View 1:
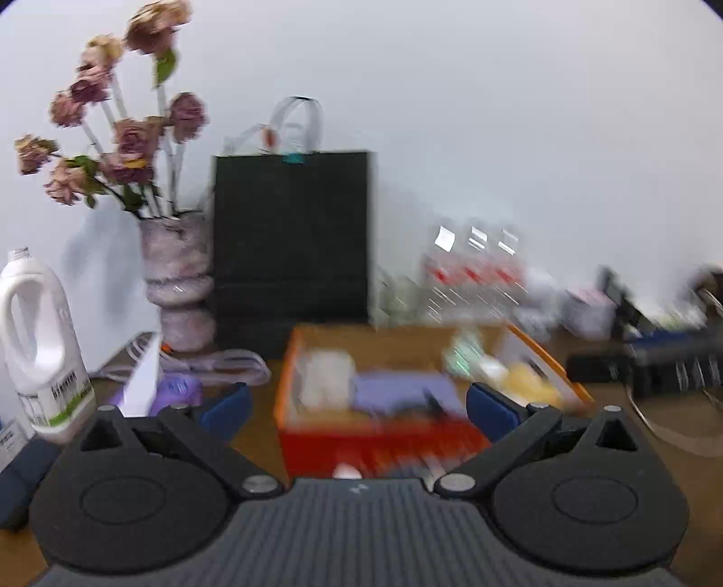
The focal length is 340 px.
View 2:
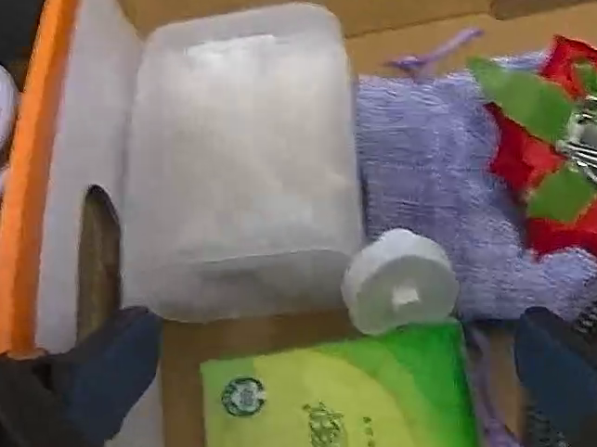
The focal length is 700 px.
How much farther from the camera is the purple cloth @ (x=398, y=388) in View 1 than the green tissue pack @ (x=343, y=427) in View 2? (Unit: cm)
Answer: 28.9 cm
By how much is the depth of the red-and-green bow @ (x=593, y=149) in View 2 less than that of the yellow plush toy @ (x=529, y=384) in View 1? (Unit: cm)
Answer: 19.2 cm
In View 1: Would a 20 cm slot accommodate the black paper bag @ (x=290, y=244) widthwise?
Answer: no
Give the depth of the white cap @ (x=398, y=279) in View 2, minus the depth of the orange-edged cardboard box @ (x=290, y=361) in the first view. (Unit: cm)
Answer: -22.4 cm
